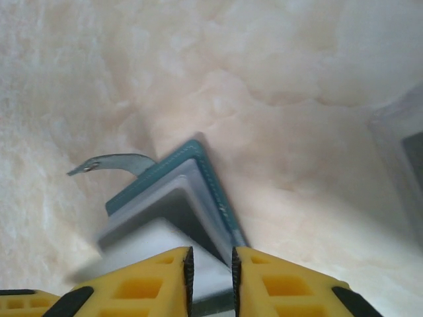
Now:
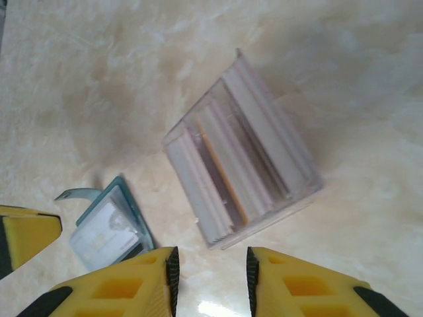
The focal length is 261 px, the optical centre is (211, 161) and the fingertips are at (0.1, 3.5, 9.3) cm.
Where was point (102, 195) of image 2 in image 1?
[157, 169]
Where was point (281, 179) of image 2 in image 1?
out of view
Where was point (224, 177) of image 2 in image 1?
out of view
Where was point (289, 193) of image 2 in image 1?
out of view
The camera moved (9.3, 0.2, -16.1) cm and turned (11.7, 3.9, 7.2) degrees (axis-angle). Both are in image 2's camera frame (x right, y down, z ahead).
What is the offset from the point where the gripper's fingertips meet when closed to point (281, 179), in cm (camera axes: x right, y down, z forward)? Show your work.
Match in image 1: out of view, so can't triangulate
Estimated depth: about 14.3 cm
Right of the camera = (x - centre x) * depth / focal length = (281 - 211) * 14.3 / 261 = 3.8 cm
Down from the camera = (y - centre y) * depth / focal length = (179 - 161) * 14.3 / 261 = 1.0 cm
Offset = (right, down, depth) - fingertips = (3.8, 1.0, 14.3) - (0.1, 3.5, 9.3) = (3.7, -2.5, 5.0) cm
If I closed now, would that point be between the fingertips? no
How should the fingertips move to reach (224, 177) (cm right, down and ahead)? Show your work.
Match in image 1: out of view, so can't triangulate
Estimated depth: about 17.7 cm
Right of the camera = (x - centre x) * depth / focal length = (224 - 211) * 17.7 / 261 = 0.9 cm
Down from the camera = (y - centre y) * depth / focal length = (177 - 161) * 17.7 / 261 = 1.1 cm
Offset = (right, down, depth) - fingertips = (0.9, 1.1, 17.7) - (0.1, 3.5, 9.3) = (0.8, -2.4, 8.4) cm
If I closed now, would that point be between the fingertips? no
